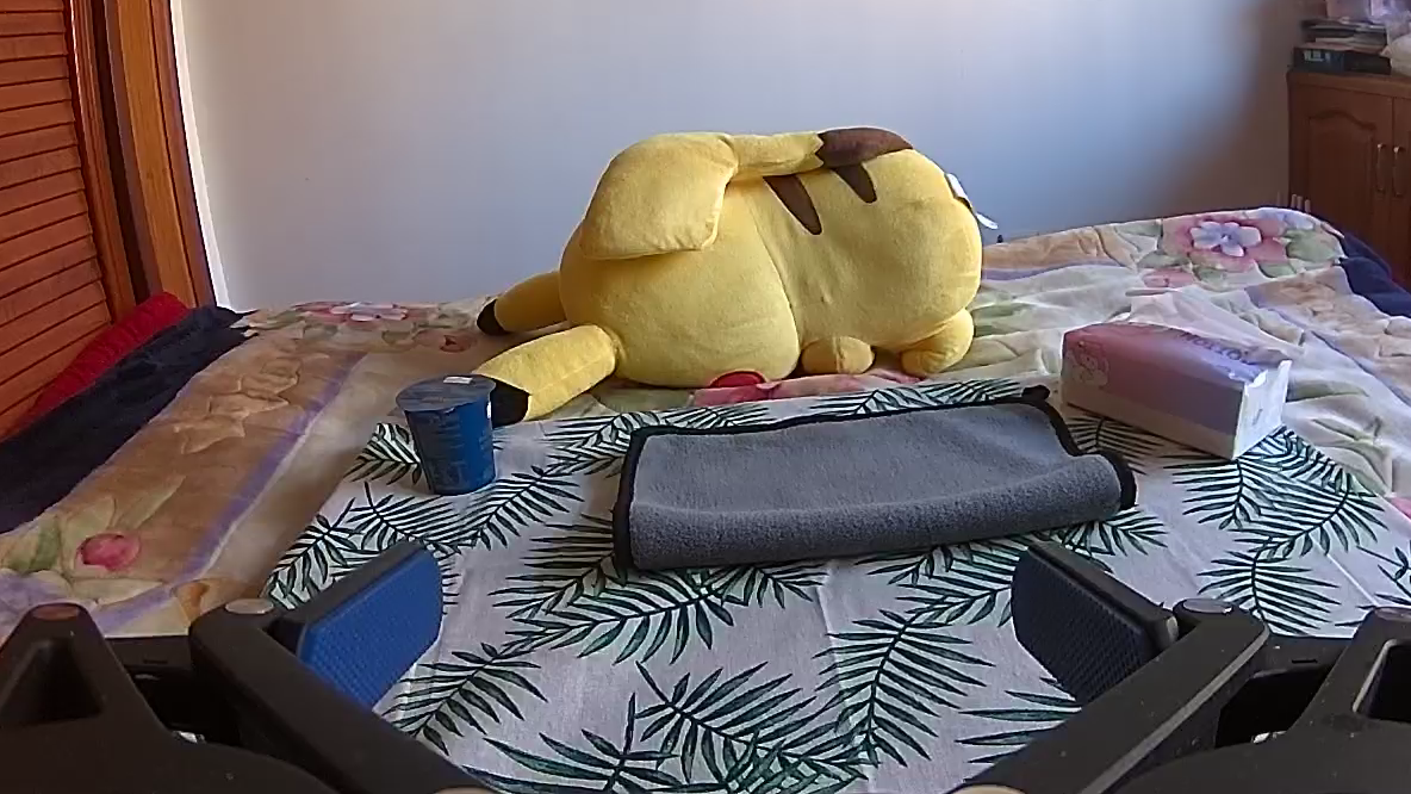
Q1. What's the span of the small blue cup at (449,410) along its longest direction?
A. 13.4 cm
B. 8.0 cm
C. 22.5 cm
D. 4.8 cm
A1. B

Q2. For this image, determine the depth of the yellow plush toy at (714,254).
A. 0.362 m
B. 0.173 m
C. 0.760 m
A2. C

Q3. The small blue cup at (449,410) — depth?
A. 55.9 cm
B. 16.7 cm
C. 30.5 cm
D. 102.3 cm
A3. A

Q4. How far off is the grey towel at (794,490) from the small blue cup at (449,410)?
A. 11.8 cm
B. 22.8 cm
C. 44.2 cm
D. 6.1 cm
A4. B

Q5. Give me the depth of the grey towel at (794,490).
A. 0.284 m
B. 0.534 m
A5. B

